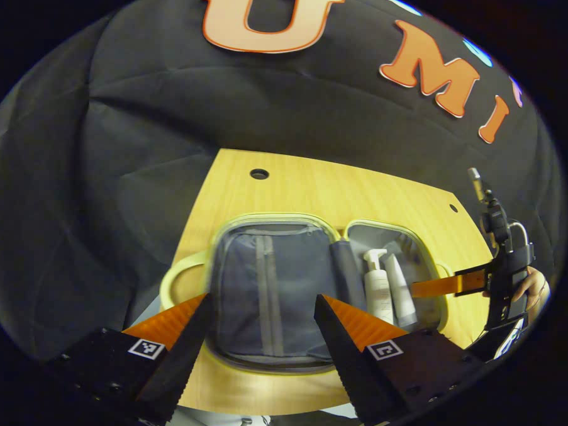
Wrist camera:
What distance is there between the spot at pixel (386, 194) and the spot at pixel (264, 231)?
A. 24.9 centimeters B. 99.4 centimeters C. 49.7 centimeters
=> C.
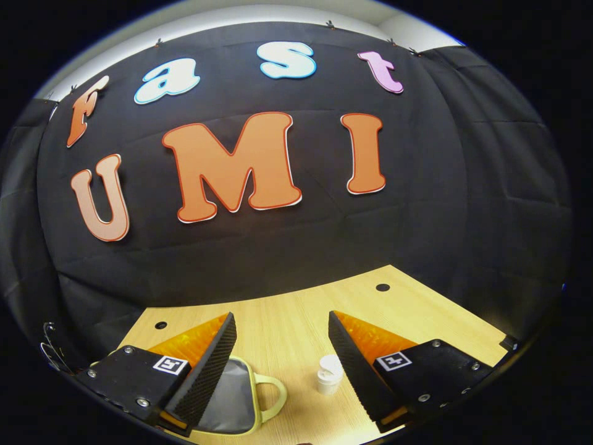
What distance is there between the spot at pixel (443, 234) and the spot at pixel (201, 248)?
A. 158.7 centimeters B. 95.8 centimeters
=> B.
